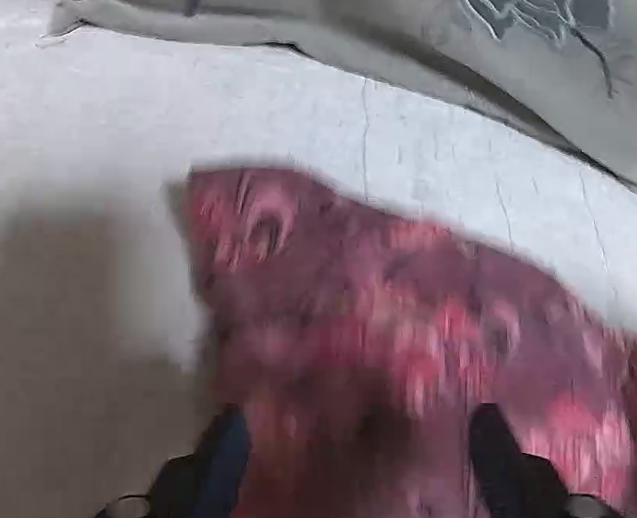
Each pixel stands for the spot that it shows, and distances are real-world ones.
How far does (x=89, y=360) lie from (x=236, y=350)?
0.062 meters

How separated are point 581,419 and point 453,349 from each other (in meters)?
0.070

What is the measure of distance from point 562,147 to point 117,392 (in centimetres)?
36.7

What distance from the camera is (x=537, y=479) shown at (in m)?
0.080

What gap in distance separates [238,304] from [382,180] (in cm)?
13.8

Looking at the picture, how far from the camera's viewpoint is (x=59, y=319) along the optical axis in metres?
0.172

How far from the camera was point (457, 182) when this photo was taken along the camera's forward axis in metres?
0.295

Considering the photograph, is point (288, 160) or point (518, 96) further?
point (518, 96)

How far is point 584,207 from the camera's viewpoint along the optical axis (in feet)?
1.095

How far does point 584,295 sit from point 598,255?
0.049 meters

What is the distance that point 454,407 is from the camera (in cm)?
16.0

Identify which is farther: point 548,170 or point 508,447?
point 548,170

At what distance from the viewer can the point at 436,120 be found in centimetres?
32.1

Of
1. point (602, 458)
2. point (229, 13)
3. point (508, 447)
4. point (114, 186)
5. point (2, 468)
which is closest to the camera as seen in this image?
point (508, 447)

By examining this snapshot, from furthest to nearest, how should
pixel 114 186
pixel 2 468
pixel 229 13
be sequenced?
pixel 229 13 > pixel 114 186 > pixel 2 468

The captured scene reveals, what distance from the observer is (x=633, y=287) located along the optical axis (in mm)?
309

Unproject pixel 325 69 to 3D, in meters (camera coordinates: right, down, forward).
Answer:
(0.003, -0.130, 0.313)

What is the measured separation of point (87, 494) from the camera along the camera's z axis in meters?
0.141

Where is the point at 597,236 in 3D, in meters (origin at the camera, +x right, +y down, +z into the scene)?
(0.210, -0.020, 0.321)

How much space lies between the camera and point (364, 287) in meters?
0.169

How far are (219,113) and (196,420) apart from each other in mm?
171

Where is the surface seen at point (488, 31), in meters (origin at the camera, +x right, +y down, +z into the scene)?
(0.111, -0.157, 0.287)

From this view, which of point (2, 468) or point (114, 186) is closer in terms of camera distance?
point (2, 468)
